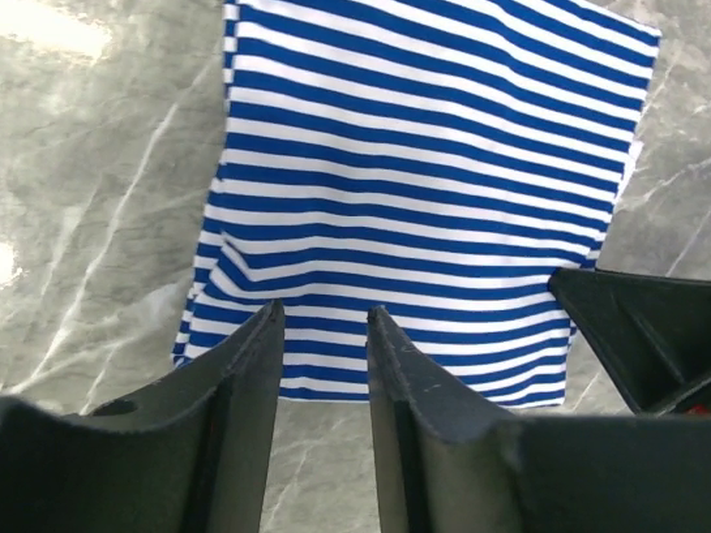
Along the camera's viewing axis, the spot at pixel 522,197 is 24.2 centimeters out.
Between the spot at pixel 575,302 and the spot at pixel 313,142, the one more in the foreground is the spot at pixel 313,142.
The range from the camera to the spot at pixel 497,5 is 20.9 centimeters.
